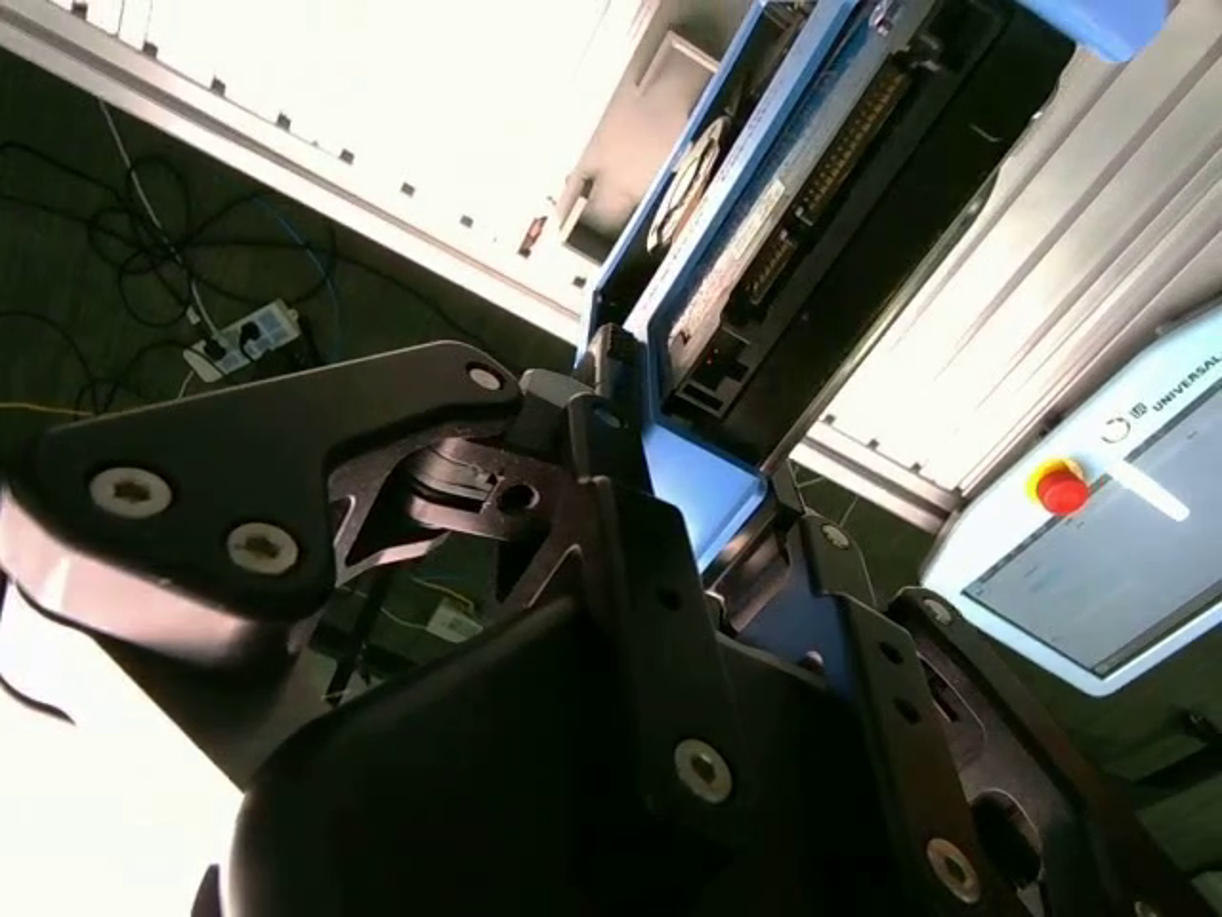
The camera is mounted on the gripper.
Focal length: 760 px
Query: how wide is the red button, more than 1 cm? (yes/no)
Result: Yes
Query: Need depth of the red button from the camera. Answer in centimetres. Roughly is fine. Answer in a sentence.
Result: The depth is 49 cm.
